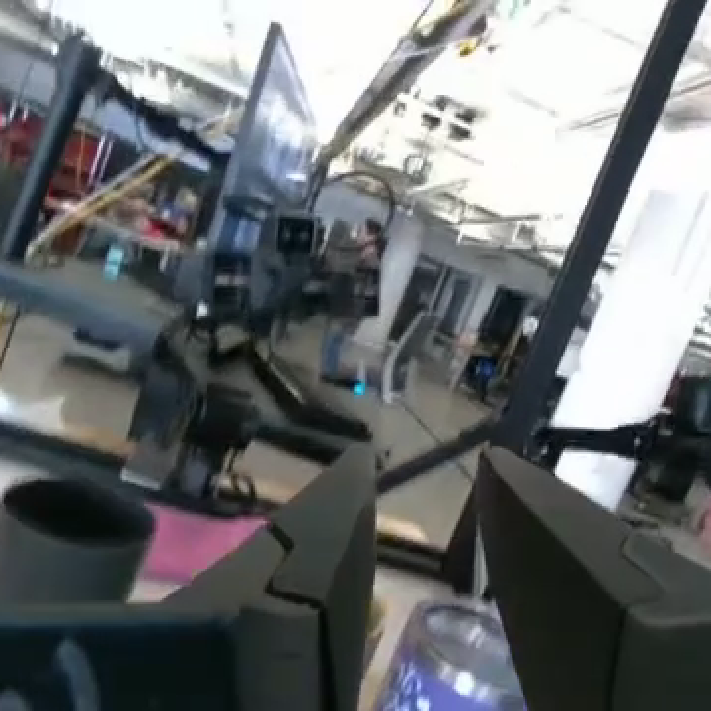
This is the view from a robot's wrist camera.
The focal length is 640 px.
Input: how far to the black cup from gripper tips in each direction
I need it in inches. Digits only. Positive means right and down and forward.
Output: -6.1, 4.6, 5.5
